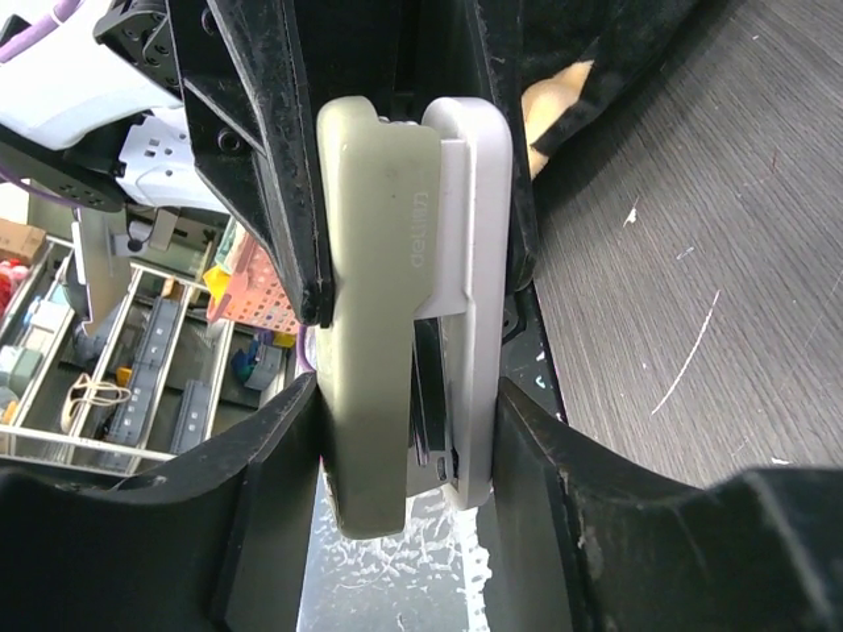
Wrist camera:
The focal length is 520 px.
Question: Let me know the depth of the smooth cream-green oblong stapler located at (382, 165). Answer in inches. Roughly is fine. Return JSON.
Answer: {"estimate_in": 4}

